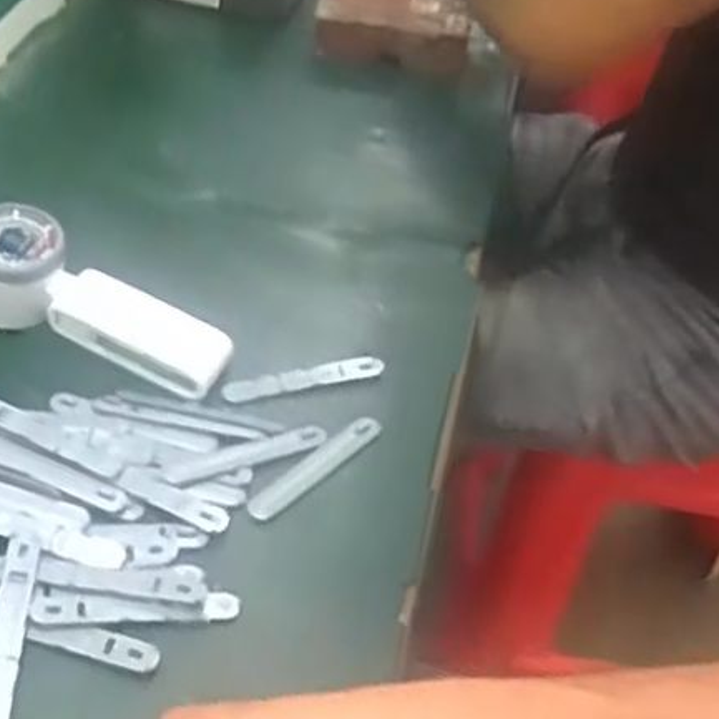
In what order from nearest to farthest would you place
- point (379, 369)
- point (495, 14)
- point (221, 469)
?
point (221, 469) < point (379, 369) < point (495, 14)

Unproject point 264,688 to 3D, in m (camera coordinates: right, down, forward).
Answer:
(-0.043, 0.145, 0.498)

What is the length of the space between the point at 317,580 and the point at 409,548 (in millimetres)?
50

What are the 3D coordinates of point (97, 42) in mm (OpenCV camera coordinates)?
(-227, -275, 902)

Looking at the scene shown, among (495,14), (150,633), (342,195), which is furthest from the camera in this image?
(495,14)

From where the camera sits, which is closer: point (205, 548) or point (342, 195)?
point (205, 548)

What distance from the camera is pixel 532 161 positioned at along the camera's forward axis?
114.3cm

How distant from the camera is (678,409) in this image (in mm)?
947

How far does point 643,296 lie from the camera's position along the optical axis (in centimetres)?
99.8

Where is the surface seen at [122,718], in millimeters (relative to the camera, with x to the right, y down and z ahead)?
(-102, 152, 471)

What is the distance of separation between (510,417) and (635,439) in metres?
0.117

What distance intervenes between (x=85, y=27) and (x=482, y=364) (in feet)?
1.468

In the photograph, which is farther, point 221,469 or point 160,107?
point 160,107

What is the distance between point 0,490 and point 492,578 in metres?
0.753

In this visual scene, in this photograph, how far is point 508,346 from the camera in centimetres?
94.2

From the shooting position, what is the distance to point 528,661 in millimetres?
1215

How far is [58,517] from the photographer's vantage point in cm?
52.6

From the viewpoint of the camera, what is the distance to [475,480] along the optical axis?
1.156m

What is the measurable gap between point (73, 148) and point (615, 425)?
0.501m

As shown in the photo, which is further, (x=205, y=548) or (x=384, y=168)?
(x=384, y=168)

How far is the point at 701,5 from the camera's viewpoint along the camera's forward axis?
768 millimetres

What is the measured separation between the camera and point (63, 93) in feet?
2.789

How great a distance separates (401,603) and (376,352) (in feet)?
0.581
